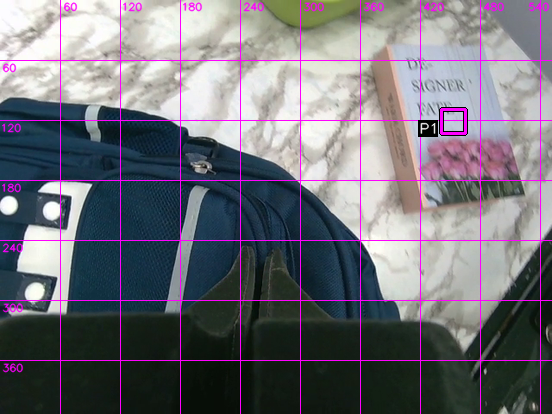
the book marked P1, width 16.1 centimeters
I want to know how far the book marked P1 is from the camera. 43.4 centimeters
